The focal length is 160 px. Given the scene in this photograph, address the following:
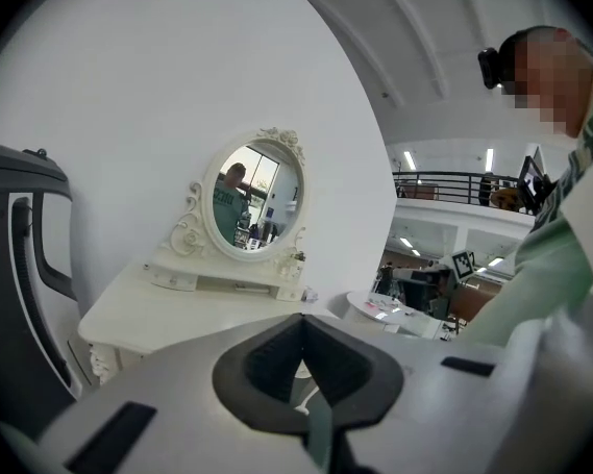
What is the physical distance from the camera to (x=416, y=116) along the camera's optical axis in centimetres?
314.2

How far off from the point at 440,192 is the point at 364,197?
327.1 centimetres

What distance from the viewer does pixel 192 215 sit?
58.5cm

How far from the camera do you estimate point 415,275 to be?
281 mm

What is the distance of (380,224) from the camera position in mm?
1633

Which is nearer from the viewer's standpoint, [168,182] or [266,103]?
[168,182]

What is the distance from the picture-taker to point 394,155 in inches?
173.28

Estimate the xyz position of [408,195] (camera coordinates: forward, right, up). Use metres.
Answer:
(3.386, 2.805, 1.060)

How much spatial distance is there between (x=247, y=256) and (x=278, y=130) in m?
0.656

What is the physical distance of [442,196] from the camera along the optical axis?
9.383 feet

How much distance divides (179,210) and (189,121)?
385 millimetres

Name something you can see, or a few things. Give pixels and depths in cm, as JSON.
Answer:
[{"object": "tabletop", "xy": [175, 305], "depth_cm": 41.5}]

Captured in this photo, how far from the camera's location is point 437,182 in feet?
9.536

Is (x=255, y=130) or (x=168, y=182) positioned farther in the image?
(x=255, y=130)

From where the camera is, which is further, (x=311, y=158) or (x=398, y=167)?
(x=398, y=167)

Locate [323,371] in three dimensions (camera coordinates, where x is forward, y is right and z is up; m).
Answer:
(0.077, 0.016, -0.082)

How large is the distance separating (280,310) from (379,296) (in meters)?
1.413

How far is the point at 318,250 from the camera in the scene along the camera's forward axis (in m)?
1.053
